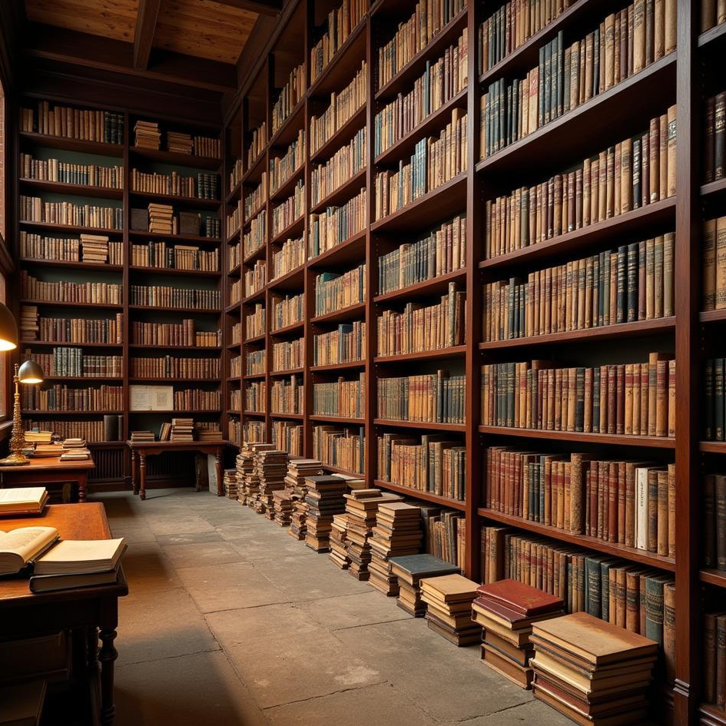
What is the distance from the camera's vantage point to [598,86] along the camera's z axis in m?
2.30

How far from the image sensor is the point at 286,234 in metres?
5.61

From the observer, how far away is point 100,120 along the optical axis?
6.86m

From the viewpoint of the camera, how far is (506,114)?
277 centimetres

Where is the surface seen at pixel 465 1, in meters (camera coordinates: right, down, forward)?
(0.50, -1.76, 2.97)

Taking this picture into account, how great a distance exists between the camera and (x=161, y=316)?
745 cm

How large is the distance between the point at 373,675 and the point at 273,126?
16.8ft

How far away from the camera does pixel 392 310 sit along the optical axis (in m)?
3.82

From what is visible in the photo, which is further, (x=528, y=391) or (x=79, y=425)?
(x=79, y=425)

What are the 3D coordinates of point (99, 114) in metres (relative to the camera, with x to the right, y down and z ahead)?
(-2.99, -2.81, 6.85)

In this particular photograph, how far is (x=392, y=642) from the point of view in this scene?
99.4 inches

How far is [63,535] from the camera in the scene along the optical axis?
185cm

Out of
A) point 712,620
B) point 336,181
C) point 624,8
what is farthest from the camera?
point 336,181

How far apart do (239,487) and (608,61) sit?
5.01 metres

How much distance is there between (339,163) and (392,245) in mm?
899

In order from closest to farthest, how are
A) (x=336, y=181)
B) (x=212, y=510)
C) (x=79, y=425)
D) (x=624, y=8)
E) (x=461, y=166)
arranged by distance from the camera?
(x=624, y=8) < (x=461, y=166) < (x=336, y=181) < (x=212, y=510) < (x=79, y=425)

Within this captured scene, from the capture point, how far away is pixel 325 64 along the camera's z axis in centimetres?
456

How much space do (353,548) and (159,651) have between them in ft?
4.47

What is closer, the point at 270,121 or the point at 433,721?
the point at 433,721

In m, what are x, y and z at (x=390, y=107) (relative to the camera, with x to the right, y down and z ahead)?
(0.17, -1.56, 3.71)

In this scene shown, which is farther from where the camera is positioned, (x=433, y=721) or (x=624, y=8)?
(x=624, y=8)

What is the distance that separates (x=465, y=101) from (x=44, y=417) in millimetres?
5722

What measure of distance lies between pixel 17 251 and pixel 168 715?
5.91 metres
